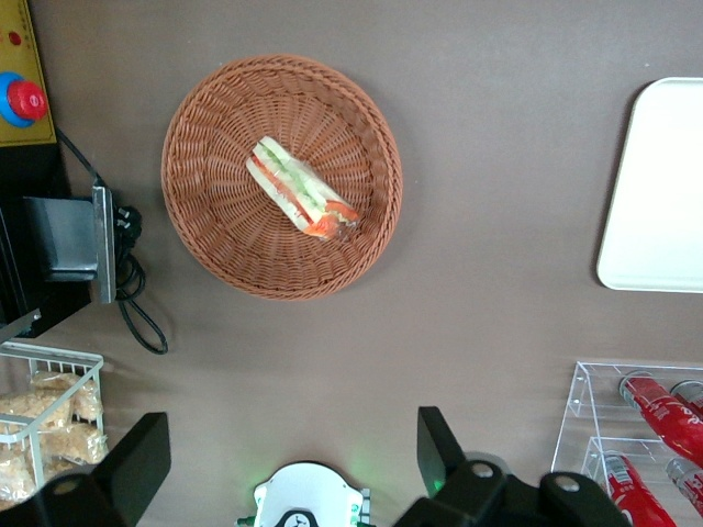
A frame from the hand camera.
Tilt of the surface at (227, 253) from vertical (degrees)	36 deg
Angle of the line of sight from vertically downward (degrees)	19 deg
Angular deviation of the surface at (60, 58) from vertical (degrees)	90 deg
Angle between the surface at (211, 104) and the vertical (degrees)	33 deg
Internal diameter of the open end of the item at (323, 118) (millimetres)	271 mm
